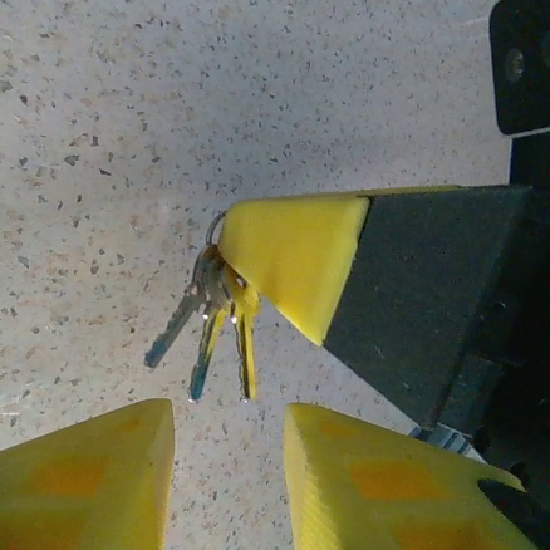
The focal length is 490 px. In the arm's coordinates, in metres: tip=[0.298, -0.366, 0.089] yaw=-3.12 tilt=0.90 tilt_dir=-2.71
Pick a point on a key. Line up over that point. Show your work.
Key: at (194, 298)
Where the gripper would land: (34, 337)
Error right in the picture ≈ 0.023 m
Error up in the picture ≈ 0.014 m
Picture right, in the arm's axes = (cos(yaw), sin(yaw)) = (cos(-3.12), sin(-3.12)) = (-1.000, -0.022)
Picture up, in the arm's axes = (-sin(yaw), cos(yaw)) = (0.022, -1.000)
Move = error right × picture right + error up × picture up = 0.023 × (-1.000, -0.022) + 0.014 × (0.022, -1.000) = (-0.023, -0.015) m
Goal = tip + move = (0.298, -0.366) + (-0.023, -0.015) = (0.275, -0.381) m
Distance to move = √((-0.023)² + (-0.015)²) = 0.027 m
Lined up before the move (within 0.02 m)? 0.027 ≥ 0.02, so no
